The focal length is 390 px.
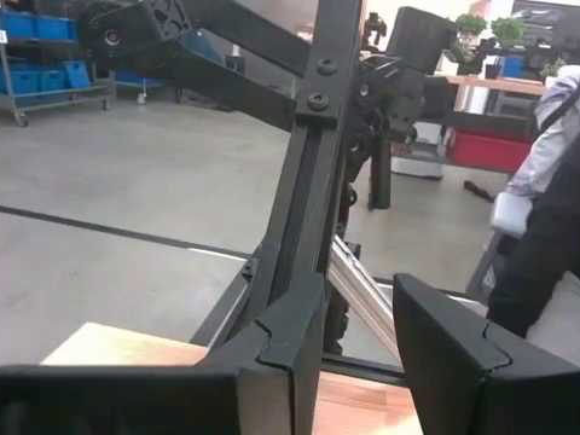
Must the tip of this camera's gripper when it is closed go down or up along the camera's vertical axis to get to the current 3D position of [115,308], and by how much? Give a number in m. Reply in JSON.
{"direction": "down", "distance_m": 0.367}

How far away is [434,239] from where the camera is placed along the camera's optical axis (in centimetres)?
254.7

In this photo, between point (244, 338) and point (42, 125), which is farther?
point (42, 125)

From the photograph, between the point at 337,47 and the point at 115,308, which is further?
the point at 115,308

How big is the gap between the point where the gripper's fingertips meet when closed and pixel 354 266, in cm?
16.0

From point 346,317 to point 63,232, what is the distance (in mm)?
2384

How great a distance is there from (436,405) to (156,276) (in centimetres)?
200.1

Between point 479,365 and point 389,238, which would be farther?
point 389,238

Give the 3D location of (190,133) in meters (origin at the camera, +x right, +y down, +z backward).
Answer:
(-1.134, -0.964, -4.607)

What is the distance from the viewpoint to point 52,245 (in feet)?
7.02

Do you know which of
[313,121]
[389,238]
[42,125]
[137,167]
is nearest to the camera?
[313,121]

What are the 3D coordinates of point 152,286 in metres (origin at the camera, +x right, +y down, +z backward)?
(-0.632, 0.323, -1.869)

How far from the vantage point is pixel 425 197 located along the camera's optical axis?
3.29 metres

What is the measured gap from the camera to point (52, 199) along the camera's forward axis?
2640 millimetres

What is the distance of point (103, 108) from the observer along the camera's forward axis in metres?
5.47

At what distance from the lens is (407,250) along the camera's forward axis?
2.38 m

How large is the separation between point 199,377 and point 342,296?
0.793 feet

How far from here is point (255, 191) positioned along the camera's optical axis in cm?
308.5

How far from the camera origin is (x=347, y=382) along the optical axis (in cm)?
29.6

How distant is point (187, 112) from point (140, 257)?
3794 millimetres

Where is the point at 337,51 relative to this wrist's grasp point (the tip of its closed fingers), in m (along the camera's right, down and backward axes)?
(0.002, -0.093, -0.065)

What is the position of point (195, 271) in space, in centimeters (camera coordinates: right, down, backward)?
(-47.1, 27.0, -201.0)

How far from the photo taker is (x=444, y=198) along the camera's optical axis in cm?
328.9

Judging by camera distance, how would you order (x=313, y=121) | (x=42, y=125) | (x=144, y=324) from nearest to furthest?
(x=313, y=121), (x=144, y=324), (x=42, y=125)

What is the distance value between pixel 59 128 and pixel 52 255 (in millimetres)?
2780

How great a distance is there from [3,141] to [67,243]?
7.191 ft

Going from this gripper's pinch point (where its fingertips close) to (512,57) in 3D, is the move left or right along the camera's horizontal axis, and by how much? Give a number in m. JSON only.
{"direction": "right", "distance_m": 1.701}
